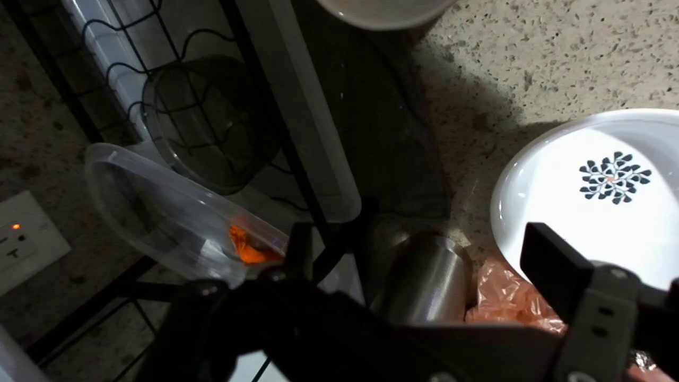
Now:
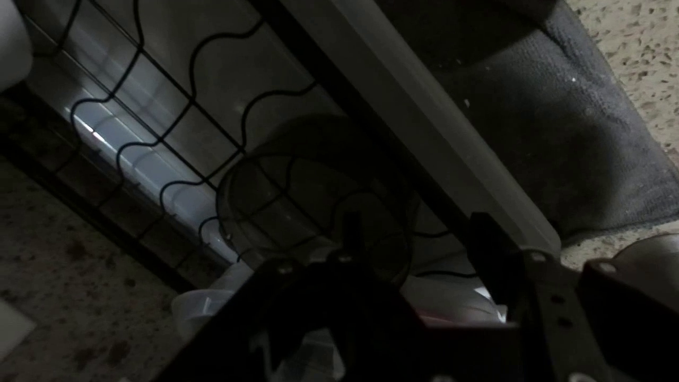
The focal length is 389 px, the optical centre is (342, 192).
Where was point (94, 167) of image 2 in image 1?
[63, 26]
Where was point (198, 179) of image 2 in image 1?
[142, 69]
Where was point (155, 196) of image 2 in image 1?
[104, 69]
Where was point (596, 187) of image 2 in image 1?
[401, 183]
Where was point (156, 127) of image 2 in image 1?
[124, 17]
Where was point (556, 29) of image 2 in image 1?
[400, 72]
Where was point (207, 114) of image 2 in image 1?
[163, 25]
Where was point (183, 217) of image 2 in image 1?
[120, 94]
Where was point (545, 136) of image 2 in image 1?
[380, 137]
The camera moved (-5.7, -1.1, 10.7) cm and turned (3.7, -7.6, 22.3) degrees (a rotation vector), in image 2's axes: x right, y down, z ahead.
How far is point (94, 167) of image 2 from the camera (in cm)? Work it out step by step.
Match in image 1: (63, 26)
Lens distortion: small
With the camera's turn undone = (63, 26) rotated by (-3.7, 7.6, -22.3) degrees = (105, 163)
Shift in x = 105 - 94 = 11 px
Pixels from centre = 105 - 342 = -237 px
Depth = (focal length * move right - pixels from centre * move ahead) / shift = (389 * (-5.7) - (-237) * 10.7) / 11 = (-2217.3 - (-2535.9)) / 11 = 318.6 / 11 = 29.0 cm
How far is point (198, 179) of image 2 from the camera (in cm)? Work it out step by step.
Match in image 1: (142, 69)
Lens distortion: small
With the camera's turn undone = (142, 69) rotated by (-3.7, 7.6, -22.3) degrees = (180, 171)
Shift in x = 180 - 198 = -18 px
Pixels from centre = 180 - 342 = -162 px
Depth = (focal length * move right - pixels from centre * move ahead) / shift = (389 * (-5.7) - (-162) * 10.7) / (-18) = (-2217.3 - (-1733.4)) / (-18) = -483.9 / (-18) = 26.9 cm
